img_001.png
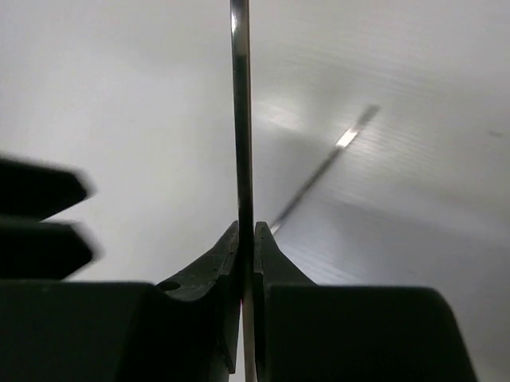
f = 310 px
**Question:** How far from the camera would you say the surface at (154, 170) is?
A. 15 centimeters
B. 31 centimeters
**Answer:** B

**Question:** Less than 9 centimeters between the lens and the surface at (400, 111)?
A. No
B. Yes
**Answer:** A

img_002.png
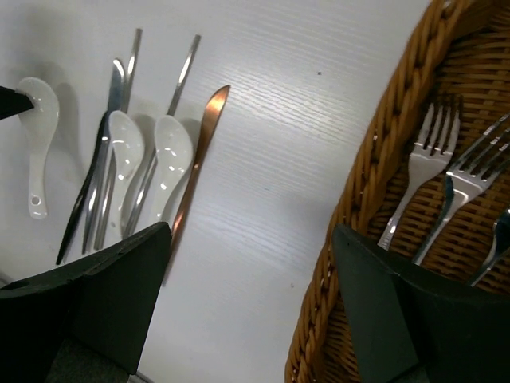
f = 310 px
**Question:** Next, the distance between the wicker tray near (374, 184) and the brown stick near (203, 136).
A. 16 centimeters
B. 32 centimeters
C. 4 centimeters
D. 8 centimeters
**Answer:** A

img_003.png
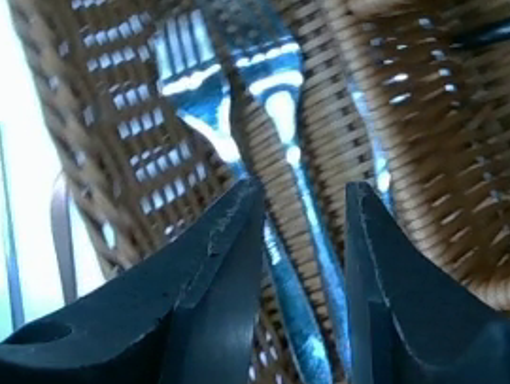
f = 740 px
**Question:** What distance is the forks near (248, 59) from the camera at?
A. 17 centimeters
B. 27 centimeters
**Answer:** B

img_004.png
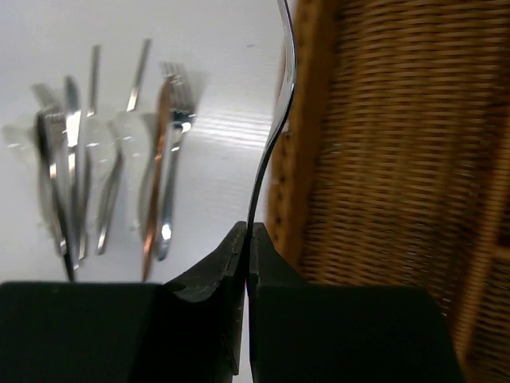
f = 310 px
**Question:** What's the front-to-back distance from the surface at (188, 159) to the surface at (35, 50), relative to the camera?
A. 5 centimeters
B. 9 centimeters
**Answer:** A

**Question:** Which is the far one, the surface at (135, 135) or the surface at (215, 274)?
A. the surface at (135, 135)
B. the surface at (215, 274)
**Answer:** A

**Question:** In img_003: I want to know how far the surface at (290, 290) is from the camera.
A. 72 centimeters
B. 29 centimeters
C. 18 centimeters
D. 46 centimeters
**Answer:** B

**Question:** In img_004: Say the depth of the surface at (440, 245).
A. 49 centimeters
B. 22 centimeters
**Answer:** B

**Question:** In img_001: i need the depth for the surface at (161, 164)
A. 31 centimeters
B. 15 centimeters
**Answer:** A

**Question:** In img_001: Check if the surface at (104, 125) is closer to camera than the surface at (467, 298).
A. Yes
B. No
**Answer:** B

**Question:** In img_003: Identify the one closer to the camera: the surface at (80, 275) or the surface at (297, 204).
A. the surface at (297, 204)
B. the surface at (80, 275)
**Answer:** A

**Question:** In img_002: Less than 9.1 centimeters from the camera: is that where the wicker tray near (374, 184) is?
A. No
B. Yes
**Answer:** A

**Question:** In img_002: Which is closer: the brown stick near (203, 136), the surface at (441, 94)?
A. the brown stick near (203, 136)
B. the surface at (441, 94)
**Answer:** B

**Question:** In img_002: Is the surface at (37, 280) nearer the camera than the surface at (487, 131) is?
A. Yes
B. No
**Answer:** A

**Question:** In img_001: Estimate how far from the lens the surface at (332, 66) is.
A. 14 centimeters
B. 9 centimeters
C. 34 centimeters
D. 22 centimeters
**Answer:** D

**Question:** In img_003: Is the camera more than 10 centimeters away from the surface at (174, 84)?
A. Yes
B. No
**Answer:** A

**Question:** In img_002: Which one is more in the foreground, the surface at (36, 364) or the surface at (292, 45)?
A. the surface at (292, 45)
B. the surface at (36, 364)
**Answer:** B

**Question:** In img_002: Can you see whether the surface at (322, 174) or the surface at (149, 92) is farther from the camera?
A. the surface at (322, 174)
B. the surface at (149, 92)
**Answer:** B

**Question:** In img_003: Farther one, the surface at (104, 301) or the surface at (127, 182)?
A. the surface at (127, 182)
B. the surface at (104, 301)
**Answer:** A

